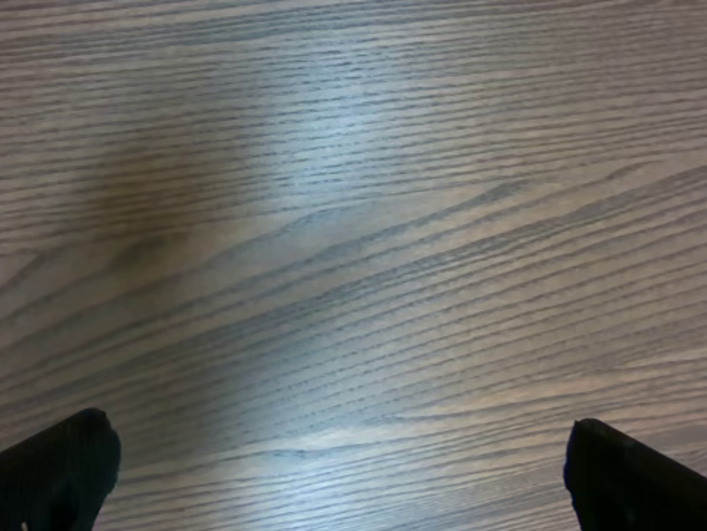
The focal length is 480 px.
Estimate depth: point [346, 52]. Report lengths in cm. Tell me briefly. Depth: 22.5 cm.
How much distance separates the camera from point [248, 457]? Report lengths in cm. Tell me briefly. Estimated at 25.8 cm.
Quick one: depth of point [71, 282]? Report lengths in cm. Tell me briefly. About 22.2 cm from the camera.
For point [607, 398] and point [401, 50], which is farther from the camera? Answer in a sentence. Point [607, 398] is deeper.
